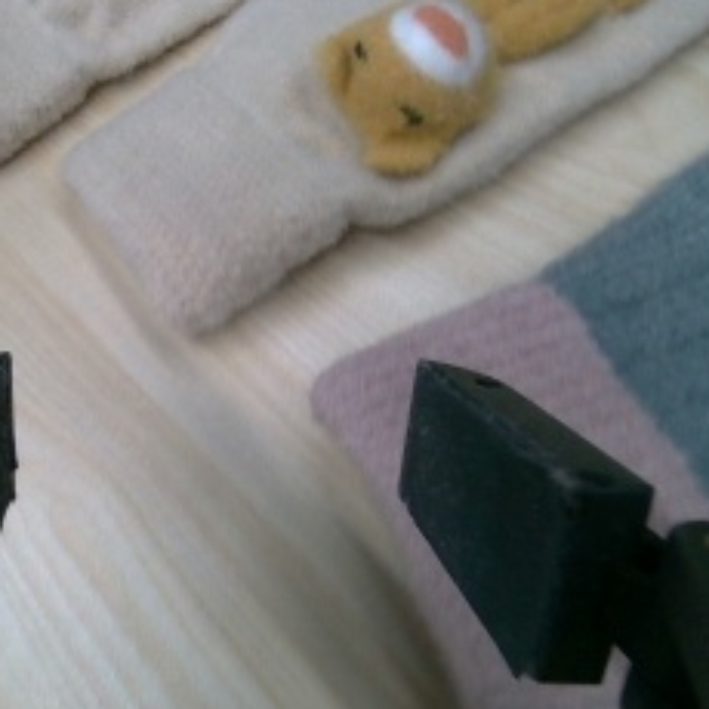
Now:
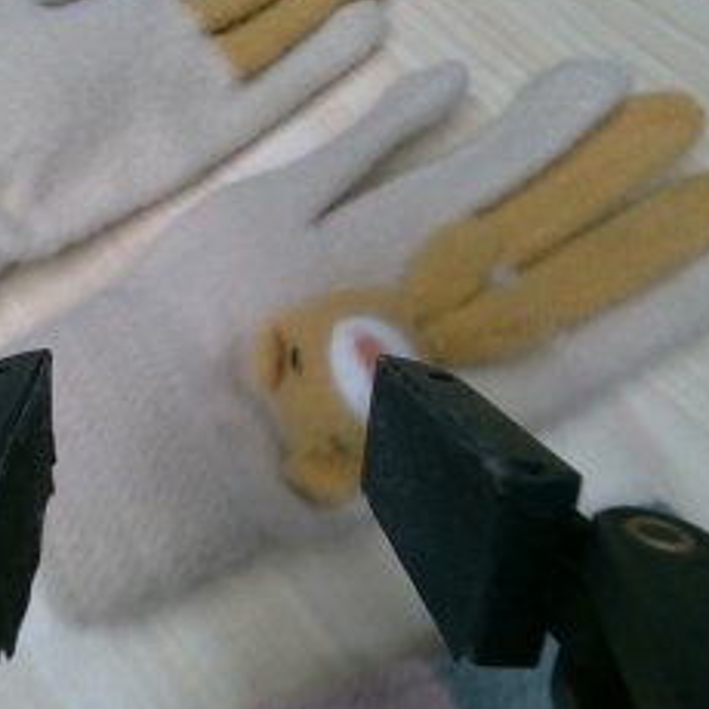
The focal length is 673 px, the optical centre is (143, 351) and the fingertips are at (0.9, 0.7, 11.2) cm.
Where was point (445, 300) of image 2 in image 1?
out of view
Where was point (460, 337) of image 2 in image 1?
[519, 23]
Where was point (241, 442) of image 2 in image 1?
[319, 150]
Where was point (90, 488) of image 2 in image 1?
[182, 198]
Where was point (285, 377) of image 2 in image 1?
[352, 71]
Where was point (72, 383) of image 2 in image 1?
[157, 135]
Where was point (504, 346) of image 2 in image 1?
[562, 20]
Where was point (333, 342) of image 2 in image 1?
[392, 20]
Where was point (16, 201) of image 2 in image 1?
[96, 27]
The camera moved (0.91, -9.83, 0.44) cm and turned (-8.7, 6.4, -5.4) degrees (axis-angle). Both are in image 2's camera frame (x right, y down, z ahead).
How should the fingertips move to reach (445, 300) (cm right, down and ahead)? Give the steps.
In image 1: out of view, so can't triangulate
Depth by eye ≈ 16.2 cm
Right of the camera = (x - centre x) · depth / focal length = (445 - 143) · 16.2 / 673 = 7.3 cm
Down from the camera = (y - centre y) · depth / focal length = (300 - 351) · 16.2 / 673 = -1.2 cm
Offset = (right, down, depth) - fingertips = (7.3, -1.2, 16.2) - (0.9, 0.7, 11.2) = (6.4, -1.9, 5.0) cm
Between the fingers? no
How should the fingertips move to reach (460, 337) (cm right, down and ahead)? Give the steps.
In image 1: (519, 23)
Lens distortion: small
Without the rotation = (519, 23) rotated by (8.7, -6.4, 5.4) degrees = (486, -54)
Disparity in y = -54 - 337 = -391 px
Pixels from centre = -54 - 351 = -405 px
Depth = (focal length · move down - pixels from centre · move ahead) / disparity = (673 · (-9.83) - (-405) · 0.44) / (-391) = (-6615.59 - (-178.2)) / (-391) = -6437.39 / (-391) = 16.5 cm
Right of the camera = (x - centre x) · depth / focal length = (460 - 143) · 16.5 / 673 = 7.8 cm
Down from the camera = (y - centre y) · depth / focal length = (337 - 351) · 16.5 / 673 = -0.3 cm
Offset = (right, down, depth) - fingertips = (7.8, -0.3, 16.5) - (0.9, 0.7, 11.2) = (6.9, -1.0, 5.3) cm
Between the fingers? no
